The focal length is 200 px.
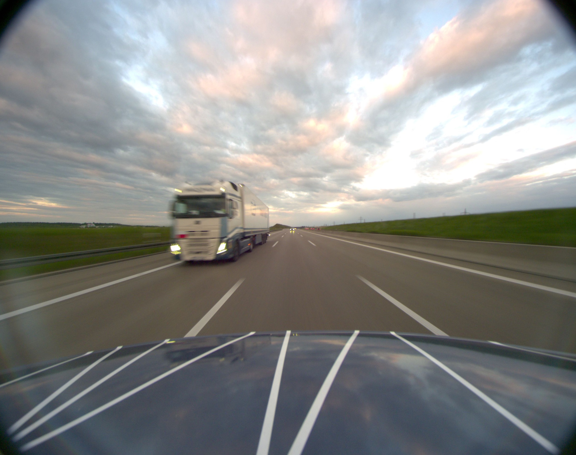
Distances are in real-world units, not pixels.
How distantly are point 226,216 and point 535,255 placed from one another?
33.2 ft

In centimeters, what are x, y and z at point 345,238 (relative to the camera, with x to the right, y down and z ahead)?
(709, 116, 2535)

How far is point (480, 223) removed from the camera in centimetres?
3353

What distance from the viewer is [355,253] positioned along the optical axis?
1250 centimetres

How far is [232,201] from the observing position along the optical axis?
30.5 feet

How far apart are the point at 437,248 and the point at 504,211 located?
35.8 meters

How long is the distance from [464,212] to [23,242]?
55.9 meters

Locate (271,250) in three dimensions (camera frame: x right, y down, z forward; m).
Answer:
(-1.29, 1.53, 14.97)

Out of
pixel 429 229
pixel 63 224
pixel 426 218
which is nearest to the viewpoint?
pixel 63 224

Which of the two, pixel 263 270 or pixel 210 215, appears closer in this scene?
pixel 263 270

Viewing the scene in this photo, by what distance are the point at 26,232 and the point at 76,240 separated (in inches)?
73.0

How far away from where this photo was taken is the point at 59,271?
8109mm

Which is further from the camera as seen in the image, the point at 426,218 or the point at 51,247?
the point at 426,218

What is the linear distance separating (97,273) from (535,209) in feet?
153

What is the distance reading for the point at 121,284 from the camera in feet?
21.2

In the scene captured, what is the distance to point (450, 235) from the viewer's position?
117 ft

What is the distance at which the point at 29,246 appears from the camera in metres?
9.07

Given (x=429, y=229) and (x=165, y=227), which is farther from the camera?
(x=429, y=229)

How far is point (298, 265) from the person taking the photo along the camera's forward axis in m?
8.87

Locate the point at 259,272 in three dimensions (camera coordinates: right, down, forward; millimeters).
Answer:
(-1139, 1607, 7669)

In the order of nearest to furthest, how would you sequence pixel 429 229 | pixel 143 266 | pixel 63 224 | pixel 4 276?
pixel 4 276, pixel 143 266, pixel 63 224, pixel 429 229

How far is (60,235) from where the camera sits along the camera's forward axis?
11015 mm

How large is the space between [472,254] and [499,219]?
3457cm
